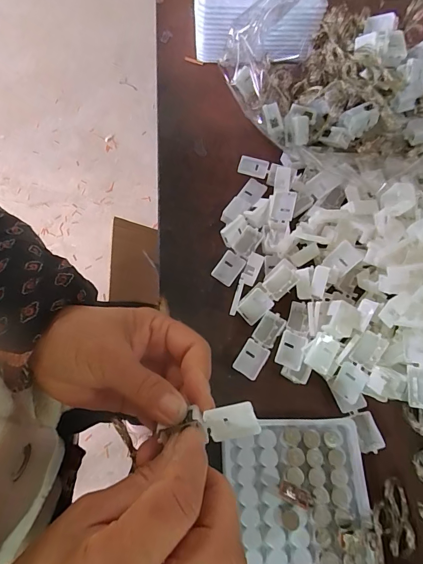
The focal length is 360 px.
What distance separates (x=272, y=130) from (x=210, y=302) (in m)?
0.168

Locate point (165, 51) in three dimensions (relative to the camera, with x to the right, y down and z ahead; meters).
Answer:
(-0.055, -0.270, 0.401)

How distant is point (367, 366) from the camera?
0.279 meters

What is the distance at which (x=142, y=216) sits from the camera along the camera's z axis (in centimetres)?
116.0

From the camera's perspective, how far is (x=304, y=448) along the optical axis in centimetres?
26.3

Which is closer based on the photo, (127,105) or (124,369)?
(124,369)

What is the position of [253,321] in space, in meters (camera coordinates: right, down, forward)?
(0.033, 0.031, 0.303)

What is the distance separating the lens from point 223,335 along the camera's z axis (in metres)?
0.299

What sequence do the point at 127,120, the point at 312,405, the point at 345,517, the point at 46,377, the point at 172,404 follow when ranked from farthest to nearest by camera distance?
the point at 127,120 → the point at 312,405 → the point at 345,517 → the point at 46,377 → the point at 172,404

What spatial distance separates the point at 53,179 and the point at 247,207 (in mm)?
1042

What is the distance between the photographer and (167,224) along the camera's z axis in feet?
1.082

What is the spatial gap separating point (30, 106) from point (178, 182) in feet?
4.072

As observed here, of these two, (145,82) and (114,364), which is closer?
(114,364)

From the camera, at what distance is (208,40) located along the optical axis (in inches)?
14.87

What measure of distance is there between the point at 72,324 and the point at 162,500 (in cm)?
11.8

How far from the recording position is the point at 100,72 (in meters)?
1.364

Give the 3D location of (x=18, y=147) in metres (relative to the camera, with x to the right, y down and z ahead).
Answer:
(-0.680, -0.476, 1.185)

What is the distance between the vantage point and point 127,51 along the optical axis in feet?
4.487

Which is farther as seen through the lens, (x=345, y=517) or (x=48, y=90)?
(x=48, y=90)

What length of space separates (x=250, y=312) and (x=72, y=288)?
5.68 inches

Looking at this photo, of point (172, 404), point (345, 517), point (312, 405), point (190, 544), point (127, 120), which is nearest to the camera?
point (190, 544)

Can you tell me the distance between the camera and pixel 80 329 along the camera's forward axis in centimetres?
22.0

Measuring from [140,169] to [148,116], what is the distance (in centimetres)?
22.5
